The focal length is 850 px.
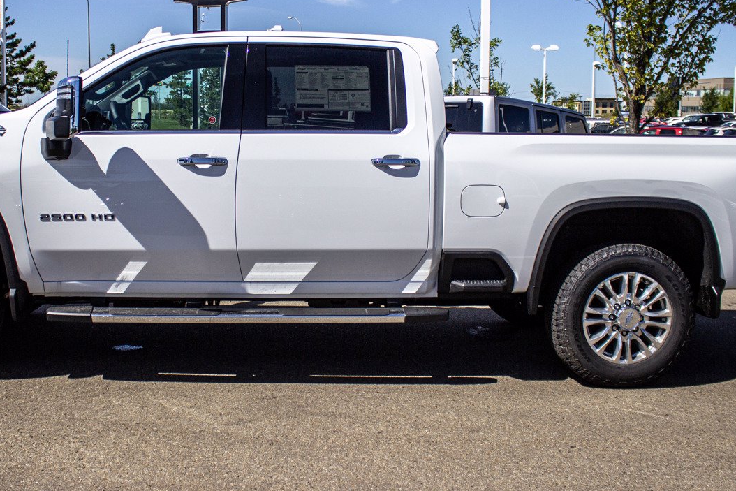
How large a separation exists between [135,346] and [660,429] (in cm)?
351

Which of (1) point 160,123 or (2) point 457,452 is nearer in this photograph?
(2) point 457,452

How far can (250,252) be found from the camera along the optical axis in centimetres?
502

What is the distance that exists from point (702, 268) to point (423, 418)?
2.17 meters

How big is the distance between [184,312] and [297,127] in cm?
128

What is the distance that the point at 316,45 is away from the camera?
17.0 ft

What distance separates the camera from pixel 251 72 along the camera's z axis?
5.11m

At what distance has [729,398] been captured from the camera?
5.28m

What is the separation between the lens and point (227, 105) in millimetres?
5071

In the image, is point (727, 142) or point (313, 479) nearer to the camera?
point (313, 479)

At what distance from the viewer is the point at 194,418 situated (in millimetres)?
4608

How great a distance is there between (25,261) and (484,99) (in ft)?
27.2

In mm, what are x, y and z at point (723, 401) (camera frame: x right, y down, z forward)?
(2077, 909, 5226)

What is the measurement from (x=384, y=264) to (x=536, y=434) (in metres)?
1.30

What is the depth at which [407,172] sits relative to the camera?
16.5ft

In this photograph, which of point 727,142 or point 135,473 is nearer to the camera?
point 135,473

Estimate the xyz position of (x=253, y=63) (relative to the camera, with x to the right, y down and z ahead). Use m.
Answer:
(-0.70, -1.11, 5.12)

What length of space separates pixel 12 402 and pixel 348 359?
2.22m

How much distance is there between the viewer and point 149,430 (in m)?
4.39

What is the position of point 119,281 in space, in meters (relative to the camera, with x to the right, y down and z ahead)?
(-1.50, 0.22, 5.04)

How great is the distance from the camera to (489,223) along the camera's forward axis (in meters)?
5.15
